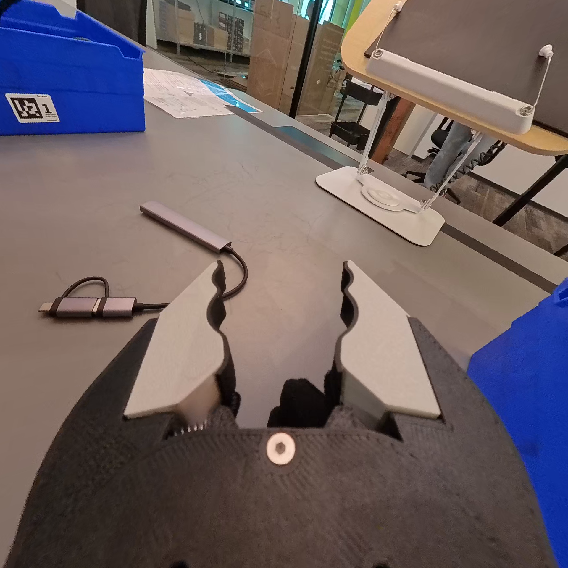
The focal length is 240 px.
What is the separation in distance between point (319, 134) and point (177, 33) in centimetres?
508.4

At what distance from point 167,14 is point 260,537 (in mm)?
5912

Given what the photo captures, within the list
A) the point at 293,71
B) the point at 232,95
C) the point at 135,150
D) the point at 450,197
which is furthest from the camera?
the point at 293,71

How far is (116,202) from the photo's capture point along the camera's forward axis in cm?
26.4

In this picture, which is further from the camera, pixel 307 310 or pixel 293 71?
pixel 293 71

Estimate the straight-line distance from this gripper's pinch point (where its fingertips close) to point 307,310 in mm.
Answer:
92

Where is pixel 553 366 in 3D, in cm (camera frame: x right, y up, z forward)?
(15.2, -4.6, 13.4)

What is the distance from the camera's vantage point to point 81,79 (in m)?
0.300

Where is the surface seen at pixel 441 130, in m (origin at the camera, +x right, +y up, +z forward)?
(1.415, 1.378, 2.140)

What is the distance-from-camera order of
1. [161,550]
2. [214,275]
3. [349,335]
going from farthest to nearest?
1. [214,275]
2. [349,335]
3. [161,550]

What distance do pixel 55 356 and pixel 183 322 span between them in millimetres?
135

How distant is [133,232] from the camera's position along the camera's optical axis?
24.1cm

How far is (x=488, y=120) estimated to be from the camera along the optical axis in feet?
0.921

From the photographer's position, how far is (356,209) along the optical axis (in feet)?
1.317

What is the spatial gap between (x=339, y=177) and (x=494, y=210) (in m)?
3.442

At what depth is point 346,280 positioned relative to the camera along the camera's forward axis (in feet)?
0.408

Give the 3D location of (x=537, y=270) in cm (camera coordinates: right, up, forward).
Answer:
(44.3, 2.3, 41.6)

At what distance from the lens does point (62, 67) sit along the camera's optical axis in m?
0.282

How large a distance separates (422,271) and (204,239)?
0.285 metres

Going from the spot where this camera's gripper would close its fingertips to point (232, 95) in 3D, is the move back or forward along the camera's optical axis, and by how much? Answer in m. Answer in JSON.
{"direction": "forward", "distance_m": 0.511}

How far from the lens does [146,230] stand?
0.813 feet

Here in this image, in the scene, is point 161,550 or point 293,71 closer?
point 161,550

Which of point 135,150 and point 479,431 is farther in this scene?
point 135,150

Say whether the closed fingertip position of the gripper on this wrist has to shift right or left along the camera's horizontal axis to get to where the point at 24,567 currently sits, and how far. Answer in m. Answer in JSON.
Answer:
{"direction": "left", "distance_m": 0.042}

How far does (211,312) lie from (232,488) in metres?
0.059

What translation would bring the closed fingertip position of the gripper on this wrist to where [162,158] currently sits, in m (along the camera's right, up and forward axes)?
(-0.179, 0.170, 0.199)

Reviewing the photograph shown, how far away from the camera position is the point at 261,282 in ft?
0.790
